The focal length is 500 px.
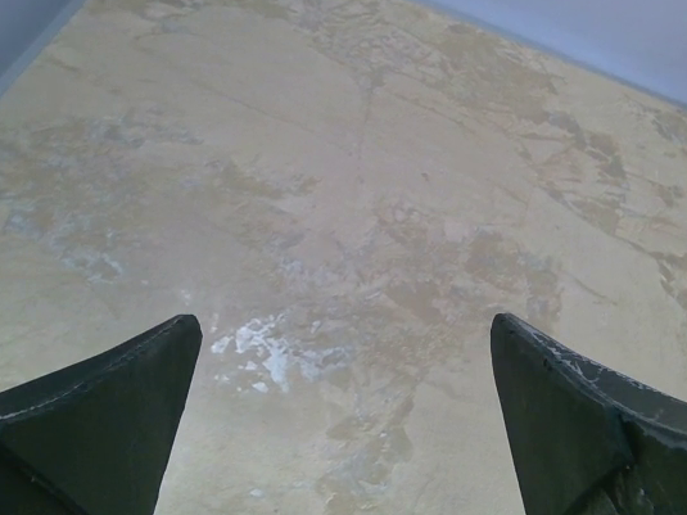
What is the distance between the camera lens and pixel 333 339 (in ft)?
0.98

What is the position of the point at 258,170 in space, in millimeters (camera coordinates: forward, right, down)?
(338, -57, -59)

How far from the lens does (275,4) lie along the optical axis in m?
0.41

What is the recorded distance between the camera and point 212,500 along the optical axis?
0.25 meters

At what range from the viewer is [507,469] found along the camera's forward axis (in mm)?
285

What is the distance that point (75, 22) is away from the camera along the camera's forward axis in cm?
36.2

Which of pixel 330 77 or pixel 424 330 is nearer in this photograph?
pixel 424 330

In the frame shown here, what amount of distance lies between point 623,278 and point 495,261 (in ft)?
0.34

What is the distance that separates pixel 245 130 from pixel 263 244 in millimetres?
90

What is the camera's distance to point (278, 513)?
0.26 metres

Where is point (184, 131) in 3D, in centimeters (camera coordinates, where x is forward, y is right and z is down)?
(34.0, -10.7, -8.5)

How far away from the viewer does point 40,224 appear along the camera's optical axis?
29.5 cm

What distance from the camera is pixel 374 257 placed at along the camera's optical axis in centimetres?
32.6

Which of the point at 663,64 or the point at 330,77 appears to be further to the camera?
the point at 663,64

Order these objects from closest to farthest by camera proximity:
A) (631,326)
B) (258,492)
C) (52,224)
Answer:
(258,492) < (52,224) < (631,326)

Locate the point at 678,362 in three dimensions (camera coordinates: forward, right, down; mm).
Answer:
(336, 234, 74)

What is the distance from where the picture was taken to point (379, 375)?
29.4cm

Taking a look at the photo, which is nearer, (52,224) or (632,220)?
(52,224)

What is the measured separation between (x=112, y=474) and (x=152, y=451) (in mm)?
18

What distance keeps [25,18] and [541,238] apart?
0.41 meters

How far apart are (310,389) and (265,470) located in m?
0.05

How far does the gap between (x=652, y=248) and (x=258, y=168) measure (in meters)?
0.31

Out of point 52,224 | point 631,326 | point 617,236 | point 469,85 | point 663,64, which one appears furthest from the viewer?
point 663,64
